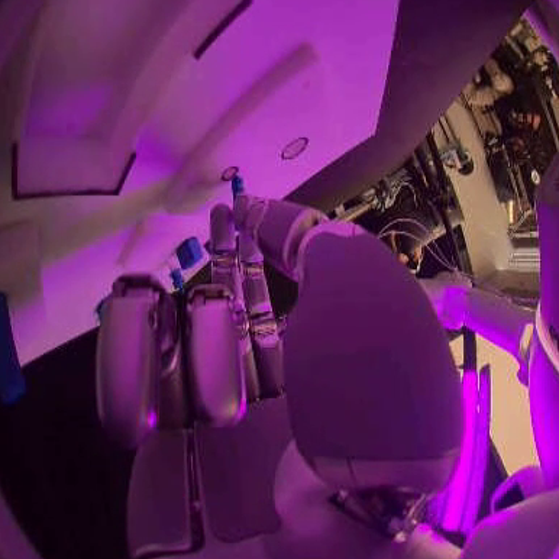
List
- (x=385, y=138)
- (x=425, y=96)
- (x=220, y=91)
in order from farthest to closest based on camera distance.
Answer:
(x=385, y=138) > (x=425, y=96) > (x=220, y=91)

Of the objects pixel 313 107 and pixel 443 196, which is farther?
pixel 443 196

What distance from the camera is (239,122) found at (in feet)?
0.27

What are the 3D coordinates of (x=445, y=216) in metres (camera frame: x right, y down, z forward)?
(0.513, -0.161, 0.459)

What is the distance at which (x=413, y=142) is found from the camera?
31.0 cm

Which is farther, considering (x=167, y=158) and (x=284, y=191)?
(x=284, y=191)

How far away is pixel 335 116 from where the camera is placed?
12.2 centimetres

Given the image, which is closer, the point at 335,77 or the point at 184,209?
the point at 335,77

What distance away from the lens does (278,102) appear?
0.277ft

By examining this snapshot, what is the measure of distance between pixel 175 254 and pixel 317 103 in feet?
0.55

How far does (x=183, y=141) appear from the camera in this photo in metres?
0.07

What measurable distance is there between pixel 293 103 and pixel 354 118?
78 mm

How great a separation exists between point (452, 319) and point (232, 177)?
0.58m

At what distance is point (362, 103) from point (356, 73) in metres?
0.04

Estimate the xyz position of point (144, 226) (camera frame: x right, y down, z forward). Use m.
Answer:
(-0.092, -0.029, 0.113)

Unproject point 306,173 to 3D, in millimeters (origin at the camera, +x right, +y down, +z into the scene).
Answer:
(28, -93, 199)

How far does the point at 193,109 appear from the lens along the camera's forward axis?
63 millimetres

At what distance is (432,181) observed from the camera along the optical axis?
44.2cm

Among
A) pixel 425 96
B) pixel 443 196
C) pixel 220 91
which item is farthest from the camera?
pixel 443 196

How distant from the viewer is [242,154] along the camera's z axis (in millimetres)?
108

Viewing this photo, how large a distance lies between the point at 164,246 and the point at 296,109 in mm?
138

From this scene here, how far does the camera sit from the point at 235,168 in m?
0.12

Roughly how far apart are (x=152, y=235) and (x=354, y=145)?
8.48 inches
